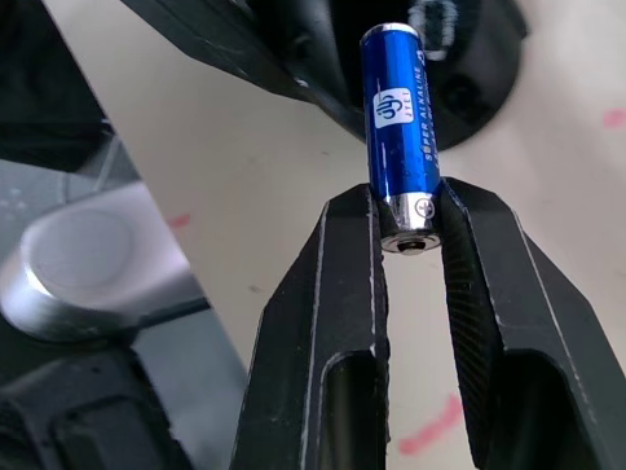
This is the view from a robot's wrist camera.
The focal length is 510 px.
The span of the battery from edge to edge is 1.4 cm.
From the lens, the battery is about 9.8 cm away.
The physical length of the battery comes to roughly 4.8 cm.
